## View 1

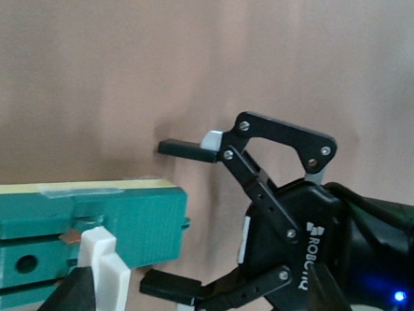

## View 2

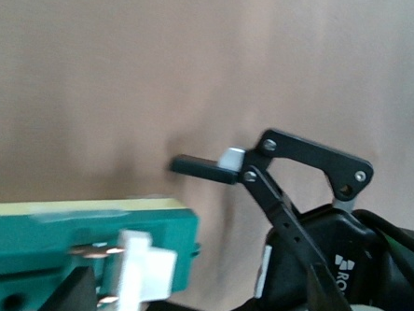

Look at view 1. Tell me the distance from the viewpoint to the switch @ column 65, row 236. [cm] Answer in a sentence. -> The z-distance from the camera to the switch @ column 65, row 236 is 17.2 cm.
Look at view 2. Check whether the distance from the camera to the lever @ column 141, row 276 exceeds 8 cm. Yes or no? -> yes
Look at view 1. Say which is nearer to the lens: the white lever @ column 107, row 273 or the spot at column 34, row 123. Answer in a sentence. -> Of the white lever @ column 107, row 273 and the spot at column 34, row 123, nearest the camera position is the white lever @ column 107, row 273.
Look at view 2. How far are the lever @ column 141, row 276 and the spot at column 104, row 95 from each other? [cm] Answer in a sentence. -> The distance from the lever @ column 141, row 276 to the spot at column 104, row 95 is 9.0 cm.
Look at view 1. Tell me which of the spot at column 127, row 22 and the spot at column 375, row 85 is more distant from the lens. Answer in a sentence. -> Ranking the spot at column 127, row 22 and the spot at column 375, row 85 by depth, the farther comes out as the spot at column 375, row 85.
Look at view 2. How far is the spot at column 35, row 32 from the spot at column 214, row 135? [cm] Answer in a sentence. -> The direct distance between the spot at column 35, row 32 and the spot at column 214, row 135 works out to 11.4 cm.
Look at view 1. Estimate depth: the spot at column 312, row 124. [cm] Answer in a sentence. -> The camera sees the spot at column 312, row 124 at a depth of 32.2 cm.
